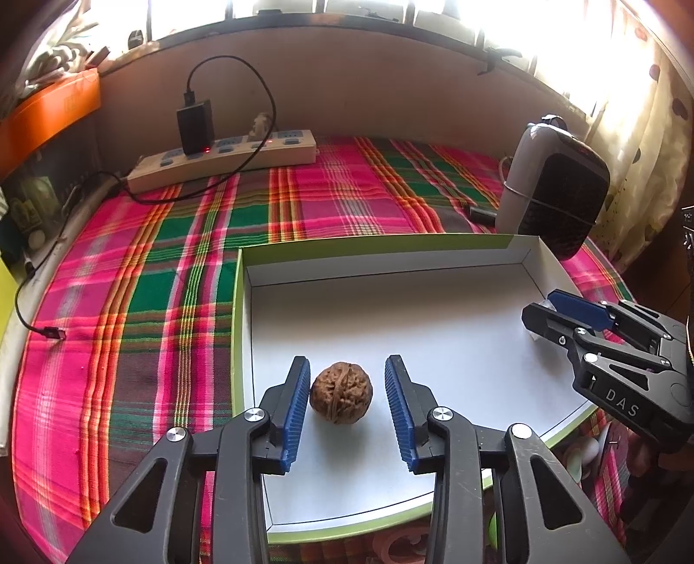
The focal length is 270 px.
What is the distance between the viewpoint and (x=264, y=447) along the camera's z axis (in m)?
0.068

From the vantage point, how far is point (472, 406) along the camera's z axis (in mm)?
132

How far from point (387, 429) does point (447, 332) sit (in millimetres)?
73

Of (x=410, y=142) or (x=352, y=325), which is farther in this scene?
(x=410, y=142)

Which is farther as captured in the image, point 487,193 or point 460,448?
point 487,193

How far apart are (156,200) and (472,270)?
335 millimetres

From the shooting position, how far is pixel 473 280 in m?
0.193

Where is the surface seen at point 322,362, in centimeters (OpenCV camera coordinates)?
(-1.3, 3.7, 14.3)

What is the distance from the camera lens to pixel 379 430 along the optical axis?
12.1cm

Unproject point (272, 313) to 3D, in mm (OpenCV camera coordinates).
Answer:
(-45, 11, 159)

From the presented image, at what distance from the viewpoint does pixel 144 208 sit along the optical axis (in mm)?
232

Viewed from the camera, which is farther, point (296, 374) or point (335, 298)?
point (335, 298)

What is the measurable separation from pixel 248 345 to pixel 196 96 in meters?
0.400

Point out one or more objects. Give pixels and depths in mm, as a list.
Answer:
- power strip (226, 156): 263 mm
- plaid cloth (173, 260): 182 mm
- brown walnut (341, 392): 110 mm
- black charger (195, 126): 238 mm
- green-rimmed tray (369, 248): 166 mm

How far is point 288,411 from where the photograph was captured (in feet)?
0.265

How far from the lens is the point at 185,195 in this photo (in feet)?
0.803

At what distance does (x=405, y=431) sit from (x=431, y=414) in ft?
0.033

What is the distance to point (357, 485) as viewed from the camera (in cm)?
10.3
